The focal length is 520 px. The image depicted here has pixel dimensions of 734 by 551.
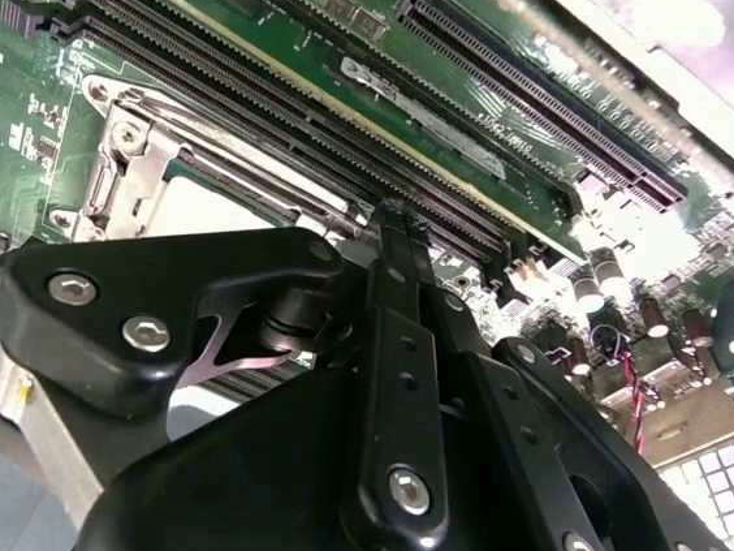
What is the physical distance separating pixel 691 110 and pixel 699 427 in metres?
0.145

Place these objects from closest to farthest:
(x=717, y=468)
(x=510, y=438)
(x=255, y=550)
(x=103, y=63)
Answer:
(x=255, y=550) < (x=510, y=438) < (x=103, y=63) < (x=717, y=468)

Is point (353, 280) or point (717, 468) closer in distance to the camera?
point (353, 280)

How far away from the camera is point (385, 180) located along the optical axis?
150 millimetres

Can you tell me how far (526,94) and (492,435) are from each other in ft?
0.266

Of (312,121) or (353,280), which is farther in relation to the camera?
(312,121)

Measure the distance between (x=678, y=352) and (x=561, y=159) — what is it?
8.2 cm

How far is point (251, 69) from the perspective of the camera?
5.18 inches

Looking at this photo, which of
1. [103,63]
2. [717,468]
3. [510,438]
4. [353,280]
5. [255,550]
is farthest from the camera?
[717,468]

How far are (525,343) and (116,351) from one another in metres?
0.090

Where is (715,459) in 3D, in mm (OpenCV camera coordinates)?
(108, 57, 162)

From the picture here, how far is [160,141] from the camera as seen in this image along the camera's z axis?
145 mm

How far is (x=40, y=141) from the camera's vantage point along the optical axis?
0.508 ft

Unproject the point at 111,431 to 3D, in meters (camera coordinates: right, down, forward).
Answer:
(-0.034, 0.021, 0.067)

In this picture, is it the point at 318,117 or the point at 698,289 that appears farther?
the point at 698,289

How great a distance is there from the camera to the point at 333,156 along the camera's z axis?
14.7 centimetres

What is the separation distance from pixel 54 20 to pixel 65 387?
93 millimetres

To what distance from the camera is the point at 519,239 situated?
0.155 metres

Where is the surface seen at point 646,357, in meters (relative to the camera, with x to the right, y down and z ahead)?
(0.097, 0.028, 0.181)

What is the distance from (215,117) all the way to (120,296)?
8.2 cm

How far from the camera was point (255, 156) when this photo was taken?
0.489 ft

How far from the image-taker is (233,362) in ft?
0.334

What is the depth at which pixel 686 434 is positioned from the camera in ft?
0.565
